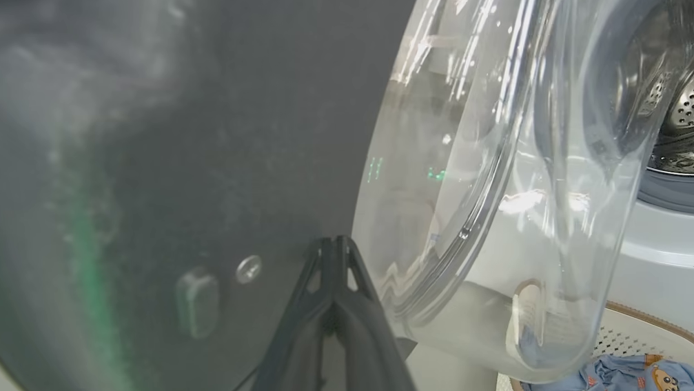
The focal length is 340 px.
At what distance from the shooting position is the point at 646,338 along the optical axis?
48.9cm

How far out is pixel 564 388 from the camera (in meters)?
0.433

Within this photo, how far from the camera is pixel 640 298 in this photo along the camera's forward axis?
19.12 inches

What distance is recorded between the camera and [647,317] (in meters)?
0.483

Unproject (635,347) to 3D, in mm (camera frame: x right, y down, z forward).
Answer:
(425, 224, 499)

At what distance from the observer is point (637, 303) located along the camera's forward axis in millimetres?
493

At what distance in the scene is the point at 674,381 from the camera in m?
0.411

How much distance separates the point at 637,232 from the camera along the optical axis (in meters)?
0.447

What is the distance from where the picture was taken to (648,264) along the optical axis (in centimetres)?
45.1

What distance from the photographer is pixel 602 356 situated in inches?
20.32
